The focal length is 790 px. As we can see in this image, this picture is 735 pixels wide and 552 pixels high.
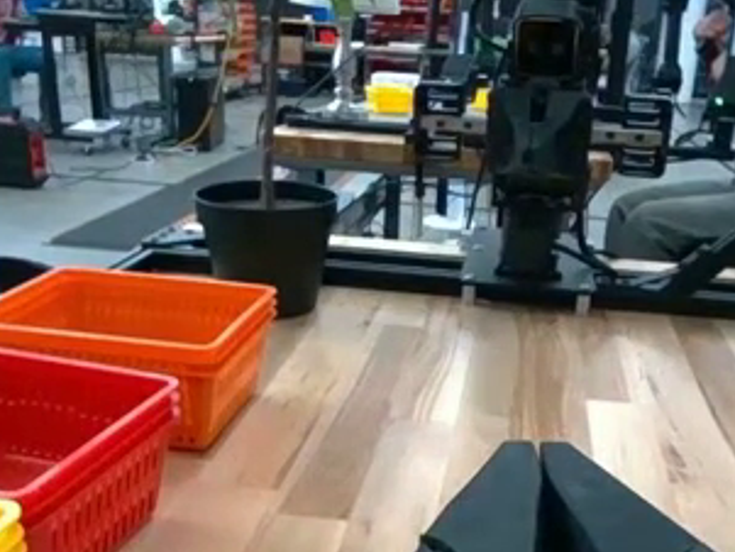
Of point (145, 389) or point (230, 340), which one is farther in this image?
point (230, 340)

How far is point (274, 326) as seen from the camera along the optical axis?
2.272 feet

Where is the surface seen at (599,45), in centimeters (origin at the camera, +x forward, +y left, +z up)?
(67.0, -19.9, 19.6)

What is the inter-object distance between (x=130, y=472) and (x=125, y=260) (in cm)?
44.5

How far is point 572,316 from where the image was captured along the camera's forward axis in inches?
28.53

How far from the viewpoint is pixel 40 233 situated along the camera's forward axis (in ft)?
13.520

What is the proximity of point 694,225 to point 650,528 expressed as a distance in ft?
7.027

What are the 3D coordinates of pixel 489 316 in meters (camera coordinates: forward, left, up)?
(0.721, -0.114, -0.037)

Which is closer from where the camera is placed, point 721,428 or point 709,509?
point 709,509

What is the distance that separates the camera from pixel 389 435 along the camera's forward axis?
50.4 centimetres

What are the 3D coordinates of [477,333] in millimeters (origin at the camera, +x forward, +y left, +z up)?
(679, -96, -50)

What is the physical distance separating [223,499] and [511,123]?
0.419 metres

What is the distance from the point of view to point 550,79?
0.672 m

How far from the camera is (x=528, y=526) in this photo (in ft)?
0.242

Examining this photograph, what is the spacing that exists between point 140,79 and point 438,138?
183.74 inches

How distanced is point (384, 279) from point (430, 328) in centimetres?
11.3

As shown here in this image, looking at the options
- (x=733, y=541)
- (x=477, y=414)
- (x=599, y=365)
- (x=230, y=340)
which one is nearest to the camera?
(x=733, y=541)

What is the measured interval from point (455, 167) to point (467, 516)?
1720 millimetres

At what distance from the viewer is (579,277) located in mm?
757

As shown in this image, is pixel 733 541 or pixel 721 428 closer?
pixel 733 541

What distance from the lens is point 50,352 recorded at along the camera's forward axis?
47.2 centimetres

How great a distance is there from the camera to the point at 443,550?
0.070m

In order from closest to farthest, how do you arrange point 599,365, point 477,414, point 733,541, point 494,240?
point 733,541 → point 477,414 → point 599,365 → point 494,240
